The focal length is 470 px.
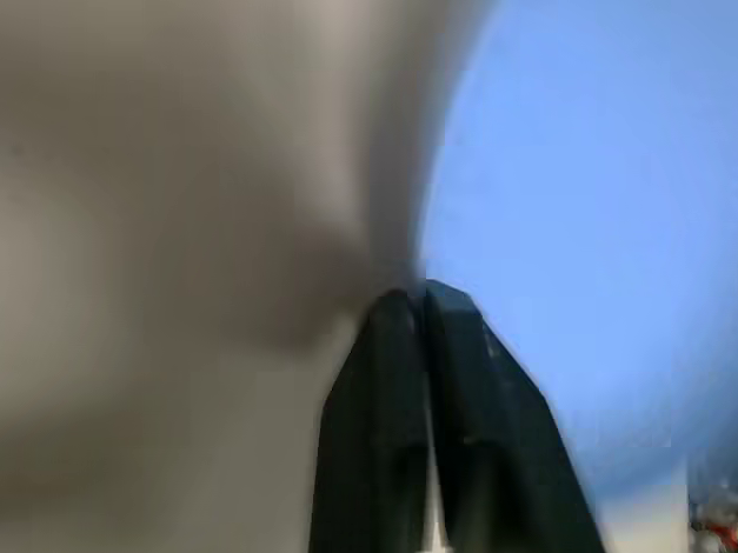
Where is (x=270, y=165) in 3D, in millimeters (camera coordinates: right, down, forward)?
(-19, -21, 88)

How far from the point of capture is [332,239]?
0.095 metres

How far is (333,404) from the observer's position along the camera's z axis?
66 mm

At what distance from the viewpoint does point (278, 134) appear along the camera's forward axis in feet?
0.293

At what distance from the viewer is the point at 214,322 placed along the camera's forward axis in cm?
8.3

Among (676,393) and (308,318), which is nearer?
(308,318)

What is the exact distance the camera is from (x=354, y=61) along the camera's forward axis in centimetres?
9.3

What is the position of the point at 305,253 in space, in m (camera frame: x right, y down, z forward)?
(-0.013, -0.005, 0.092)

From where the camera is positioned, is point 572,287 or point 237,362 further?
point 572,287

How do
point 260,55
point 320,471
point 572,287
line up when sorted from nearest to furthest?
point 320,471, point 260,55, point 572,287

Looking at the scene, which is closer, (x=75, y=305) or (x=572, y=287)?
(x=75, y=305)

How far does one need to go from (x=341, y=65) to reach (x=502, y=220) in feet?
0.156

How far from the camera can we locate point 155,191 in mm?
79

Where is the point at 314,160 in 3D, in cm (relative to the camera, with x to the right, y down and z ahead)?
(-1.1, -2.3, 9.3)

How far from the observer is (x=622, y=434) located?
140mm

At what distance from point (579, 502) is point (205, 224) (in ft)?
0.237

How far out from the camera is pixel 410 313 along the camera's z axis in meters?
0.077

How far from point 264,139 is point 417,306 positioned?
0.139 feet

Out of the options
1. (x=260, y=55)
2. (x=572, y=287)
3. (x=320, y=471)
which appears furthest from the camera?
(x=572, y=287)

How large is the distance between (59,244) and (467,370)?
0.065m

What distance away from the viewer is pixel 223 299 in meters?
0.084

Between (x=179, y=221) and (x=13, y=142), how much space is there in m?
0.026

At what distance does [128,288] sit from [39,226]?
1.6 cm
